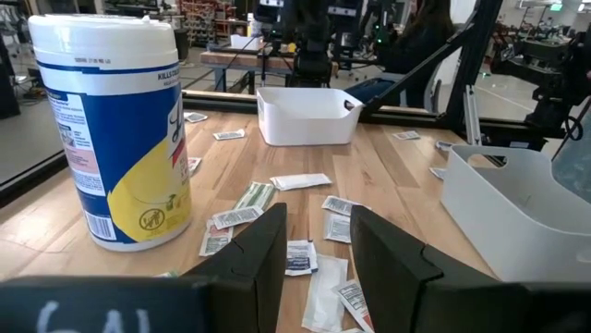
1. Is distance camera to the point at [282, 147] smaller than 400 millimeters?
No
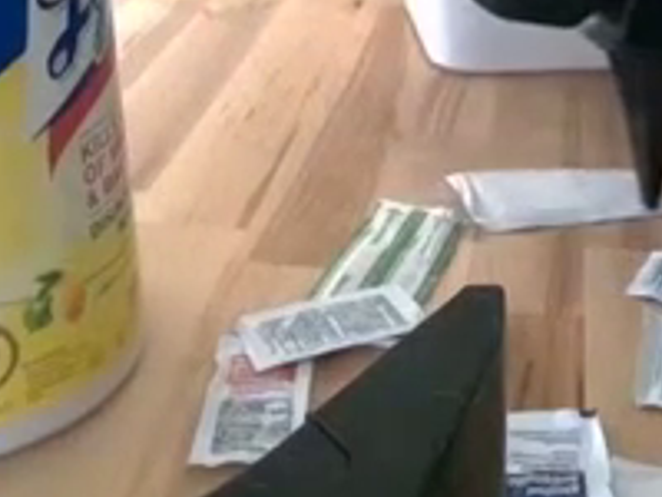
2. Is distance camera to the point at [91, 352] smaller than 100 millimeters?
No
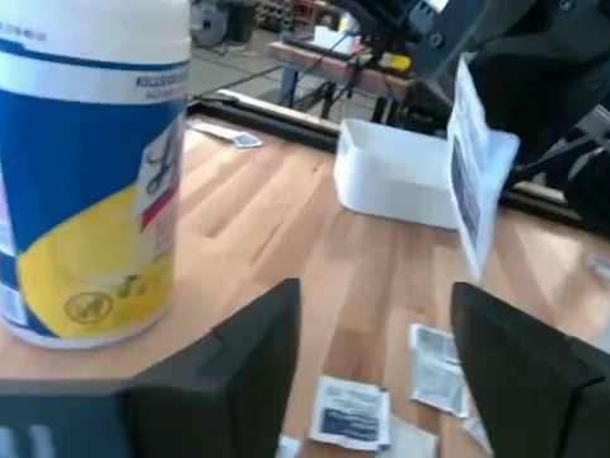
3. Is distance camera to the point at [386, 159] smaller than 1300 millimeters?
Yes
